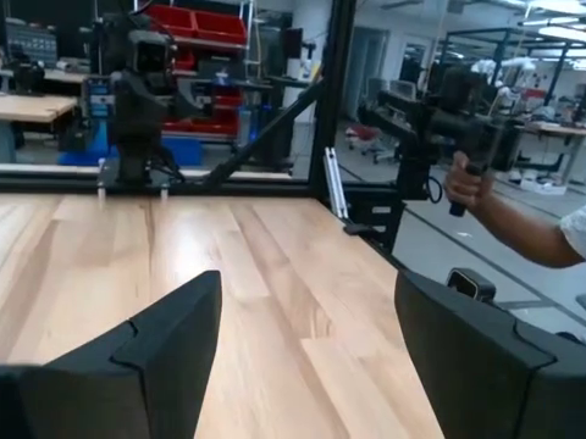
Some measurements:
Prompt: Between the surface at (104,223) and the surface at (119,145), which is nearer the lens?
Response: The surface at (104,223) is nearer.

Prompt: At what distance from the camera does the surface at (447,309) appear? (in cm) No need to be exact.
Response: 8 cm, roughly.

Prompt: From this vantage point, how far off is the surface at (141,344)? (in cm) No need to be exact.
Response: I'd say 6 cm.

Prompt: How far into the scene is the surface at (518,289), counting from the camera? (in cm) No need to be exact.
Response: Roughly 246 cm.

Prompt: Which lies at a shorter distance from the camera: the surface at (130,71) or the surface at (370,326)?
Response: Closer: the surface at (370,326)

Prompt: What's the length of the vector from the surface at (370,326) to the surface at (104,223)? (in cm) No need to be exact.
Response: My estimate is 41 cm.

